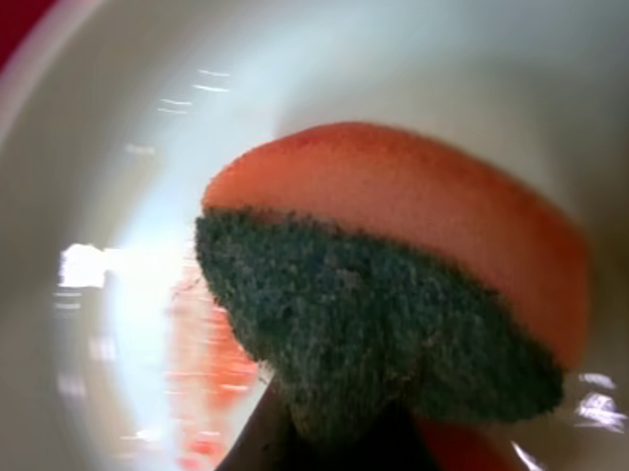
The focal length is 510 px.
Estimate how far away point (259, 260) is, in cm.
7.6
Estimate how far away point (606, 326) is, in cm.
9.4
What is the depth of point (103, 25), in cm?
8.5
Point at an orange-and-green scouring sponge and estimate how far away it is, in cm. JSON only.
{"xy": [391, 262], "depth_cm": 7.5}
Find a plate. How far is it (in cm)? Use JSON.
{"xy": [602, 48], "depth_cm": 8.0}
